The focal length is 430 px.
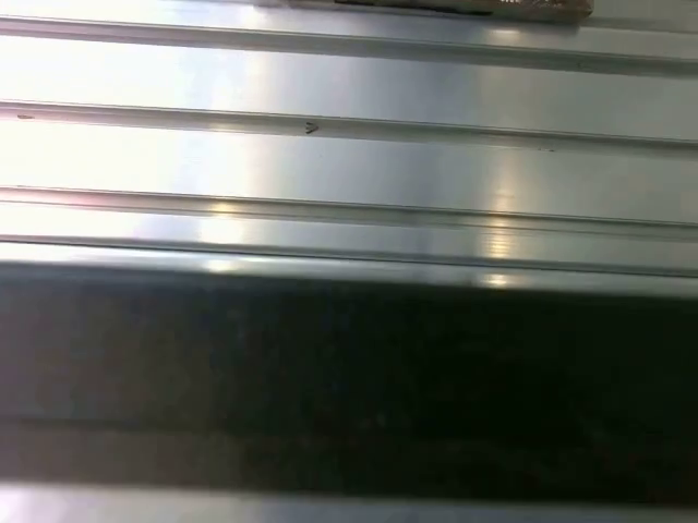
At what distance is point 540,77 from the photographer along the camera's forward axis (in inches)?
8.01

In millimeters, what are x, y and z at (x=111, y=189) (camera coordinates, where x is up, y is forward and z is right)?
(35, 196, -107)

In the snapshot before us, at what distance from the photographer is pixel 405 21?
0.204 metres

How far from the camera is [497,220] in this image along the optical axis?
0.199m

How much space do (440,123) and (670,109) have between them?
0.110m

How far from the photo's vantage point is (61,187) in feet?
0.639

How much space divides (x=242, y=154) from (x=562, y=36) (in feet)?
0.529

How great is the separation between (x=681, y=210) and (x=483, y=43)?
0.121 metres

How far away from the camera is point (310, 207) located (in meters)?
0.199

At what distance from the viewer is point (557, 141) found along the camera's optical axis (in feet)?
0.667

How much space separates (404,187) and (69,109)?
159mm

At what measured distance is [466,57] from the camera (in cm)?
20.4

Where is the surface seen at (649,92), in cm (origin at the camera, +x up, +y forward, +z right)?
(8.3, 20.3, 14.4)

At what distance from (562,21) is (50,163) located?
0.247 m

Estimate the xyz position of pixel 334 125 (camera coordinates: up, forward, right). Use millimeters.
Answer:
(66, 202, -6)

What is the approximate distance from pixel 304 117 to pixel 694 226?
0.188 metres

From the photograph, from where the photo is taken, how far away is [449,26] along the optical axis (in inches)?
8.02

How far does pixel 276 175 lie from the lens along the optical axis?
0.199m
